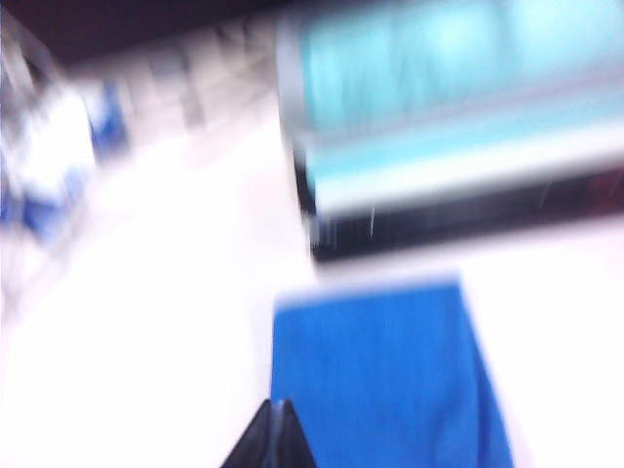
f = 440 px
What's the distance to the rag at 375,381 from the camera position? 34.3cm.
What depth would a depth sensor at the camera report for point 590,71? 30.6cm.
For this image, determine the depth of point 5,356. 44.5cm.
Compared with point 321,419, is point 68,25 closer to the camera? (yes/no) No.
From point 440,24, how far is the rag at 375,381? 28.6cm.
